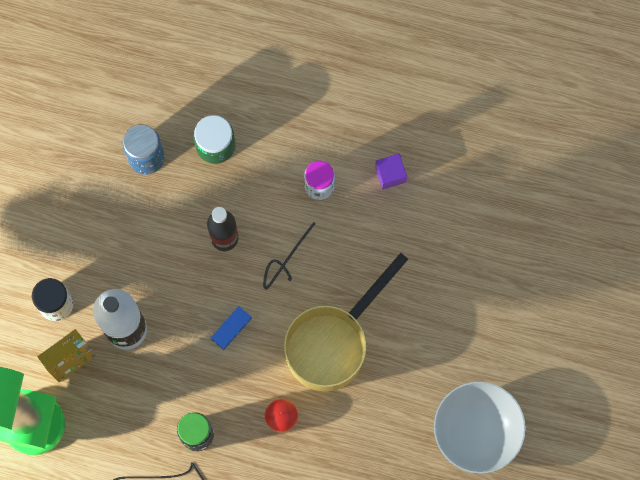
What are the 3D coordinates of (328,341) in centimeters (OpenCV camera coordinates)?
(1.8, 21.6, 401.3)

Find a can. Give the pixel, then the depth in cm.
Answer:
[52,299], 392.4 cm

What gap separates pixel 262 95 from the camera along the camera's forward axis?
13.547 feet

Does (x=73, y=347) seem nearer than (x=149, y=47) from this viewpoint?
Yes

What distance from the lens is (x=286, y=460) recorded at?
3965 millimetres

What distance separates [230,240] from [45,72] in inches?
22.78

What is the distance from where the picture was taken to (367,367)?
400.5 cm

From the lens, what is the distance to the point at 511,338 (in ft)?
13.183

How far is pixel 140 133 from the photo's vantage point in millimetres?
3965

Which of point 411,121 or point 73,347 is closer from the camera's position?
point 73,347

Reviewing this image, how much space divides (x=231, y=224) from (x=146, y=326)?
302mm

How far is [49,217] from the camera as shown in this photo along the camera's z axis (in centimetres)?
407.3

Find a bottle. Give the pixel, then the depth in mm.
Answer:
(222, 229), 3894 mm

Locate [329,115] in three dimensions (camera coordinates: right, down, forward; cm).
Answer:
(2.1, -27.1, 412.0)

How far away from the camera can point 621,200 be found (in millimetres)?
4080

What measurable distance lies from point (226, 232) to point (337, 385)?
0.391m

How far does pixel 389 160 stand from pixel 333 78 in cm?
23.8

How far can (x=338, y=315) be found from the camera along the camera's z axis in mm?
3995
